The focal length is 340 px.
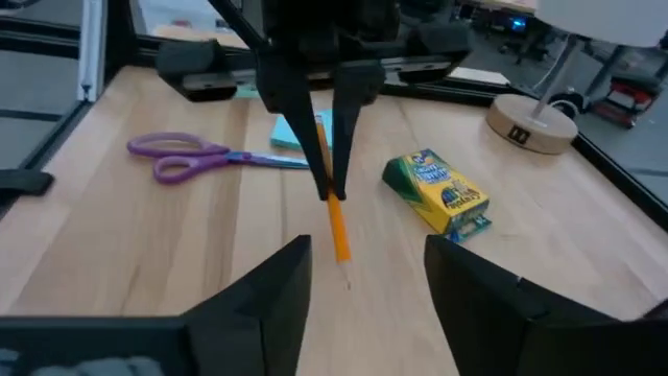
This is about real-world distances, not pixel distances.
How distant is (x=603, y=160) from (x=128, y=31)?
719 millimetres

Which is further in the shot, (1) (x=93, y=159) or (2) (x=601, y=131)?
(2) (x=601, y=131)

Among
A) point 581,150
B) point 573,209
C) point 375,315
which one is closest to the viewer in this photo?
point 375,315

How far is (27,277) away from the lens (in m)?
0.240

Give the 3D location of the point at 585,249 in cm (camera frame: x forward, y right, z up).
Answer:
(37.8, 28.1, -6.7)

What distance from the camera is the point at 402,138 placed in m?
0.480

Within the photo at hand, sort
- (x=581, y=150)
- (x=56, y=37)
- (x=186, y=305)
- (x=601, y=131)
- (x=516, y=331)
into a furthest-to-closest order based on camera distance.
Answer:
(x=601, y=131)
(x=581, y=150)
(x=56, y=37)
(x=186, y=305)
(x=516, y=331)

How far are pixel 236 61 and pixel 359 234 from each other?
19.3cm

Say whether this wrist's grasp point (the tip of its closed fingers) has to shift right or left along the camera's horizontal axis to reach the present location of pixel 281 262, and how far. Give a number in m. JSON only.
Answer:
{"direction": "left", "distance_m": 0.024}

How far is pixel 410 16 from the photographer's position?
2.960 m

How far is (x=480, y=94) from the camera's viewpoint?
60.9 cm

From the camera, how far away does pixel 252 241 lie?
0.984 ft

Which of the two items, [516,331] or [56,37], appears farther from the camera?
[56,37]

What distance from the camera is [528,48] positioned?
3545mm

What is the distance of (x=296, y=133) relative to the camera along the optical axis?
20.6cm

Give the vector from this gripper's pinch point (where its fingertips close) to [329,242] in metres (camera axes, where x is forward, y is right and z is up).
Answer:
(0.207, -0.016, -0.031)

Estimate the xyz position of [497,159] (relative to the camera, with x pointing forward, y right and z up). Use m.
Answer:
(0.487, 0.233, 0.044)

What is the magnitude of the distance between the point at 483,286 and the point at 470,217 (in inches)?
12.24

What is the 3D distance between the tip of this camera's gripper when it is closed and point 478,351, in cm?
4.4

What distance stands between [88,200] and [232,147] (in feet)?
0.487

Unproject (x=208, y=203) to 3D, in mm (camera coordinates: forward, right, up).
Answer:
(324, -122, -13)

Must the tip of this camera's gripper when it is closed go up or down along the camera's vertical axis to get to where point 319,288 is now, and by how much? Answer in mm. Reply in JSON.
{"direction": "down", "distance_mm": 63}

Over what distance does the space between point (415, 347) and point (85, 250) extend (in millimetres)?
269

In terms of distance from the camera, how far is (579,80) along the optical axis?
9.857 feet

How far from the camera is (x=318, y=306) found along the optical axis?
0.267 metres

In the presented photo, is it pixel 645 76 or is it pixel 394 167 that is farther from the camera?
pixel 645 76

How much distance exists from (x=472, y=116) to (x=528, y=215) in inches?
9.12
